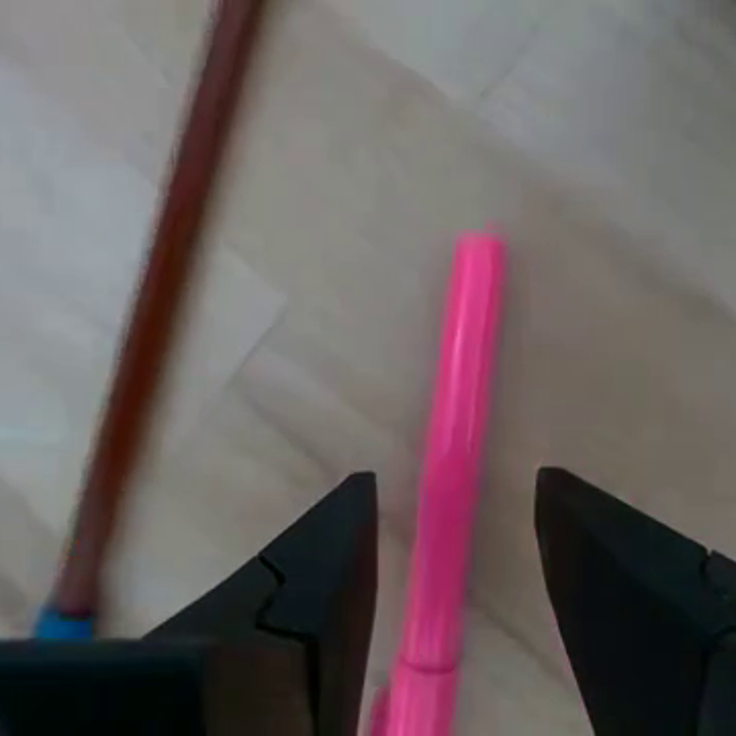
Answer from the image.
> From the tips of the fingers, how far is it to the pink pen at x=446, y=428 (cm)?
1.7
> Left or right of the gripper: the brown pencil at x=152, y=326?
left
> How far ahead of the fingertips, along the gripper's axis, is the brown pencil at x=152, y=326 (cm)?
4.2
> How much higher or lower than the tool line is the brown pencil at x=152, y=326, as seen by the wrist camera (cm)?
up: 1.6
